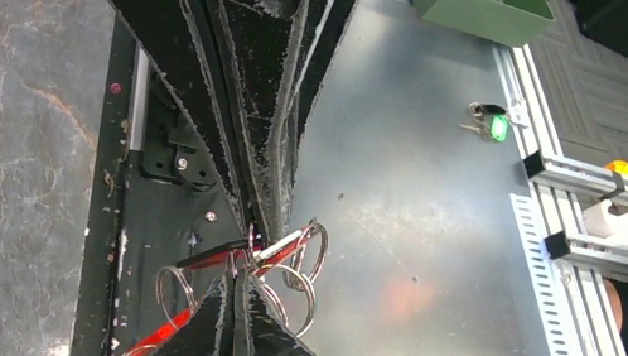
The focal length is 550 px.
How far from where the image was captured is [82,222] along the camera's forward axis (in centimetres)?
42.0

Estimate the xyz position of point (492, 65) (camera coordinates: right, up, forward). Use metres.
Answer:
(0.251, 0.160, 0.832)

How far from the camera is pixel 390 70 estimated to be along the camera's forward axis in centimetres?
70.8

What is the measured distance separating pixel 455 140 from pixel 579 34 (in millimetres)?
2672

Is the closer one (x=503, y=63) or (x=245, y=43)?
(x=245, y=43)

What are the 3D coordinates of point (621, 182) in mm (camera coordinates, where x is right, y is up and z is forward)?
(408, -8, 790)

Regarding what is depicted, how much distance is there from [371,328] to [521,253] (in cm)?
24.9

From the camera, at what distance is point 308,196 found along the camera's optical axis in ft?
1.791

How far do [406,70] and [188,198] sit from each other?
37.1cm

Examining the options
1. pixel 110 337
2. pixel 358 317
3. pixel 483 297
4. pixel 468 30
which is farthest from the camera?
pixel 468 30

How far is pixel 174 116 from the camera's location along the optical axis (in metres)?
0.502

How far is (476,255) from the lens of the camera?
2.055 feet

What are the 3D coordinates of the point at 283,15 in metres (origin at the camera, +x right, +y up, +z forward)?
(-0.006, 0.029, 0.100)

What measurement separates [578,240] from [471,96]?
8.90 inches

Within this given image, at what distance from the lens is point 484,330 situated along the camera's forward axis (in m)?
0.580

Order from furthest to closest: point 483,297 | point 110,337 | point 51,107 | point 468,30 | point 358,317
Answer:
point 468,30 > point 483,297 > point 358,317 > point 51,107 > point 110,337

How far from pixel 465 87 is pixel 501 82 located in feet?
0.267

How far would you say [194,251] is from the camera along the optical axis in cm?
45.3

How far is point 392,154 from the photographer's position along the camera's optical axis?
25.11 inches

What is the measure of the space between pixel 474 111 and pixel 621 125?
91.56 inches

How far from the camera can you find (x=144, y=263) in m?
0.429

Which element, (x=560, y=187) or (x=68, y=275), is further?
(x=560, y=187)

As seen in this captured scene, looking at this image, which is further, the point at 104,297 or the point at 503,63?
the point at 503,63
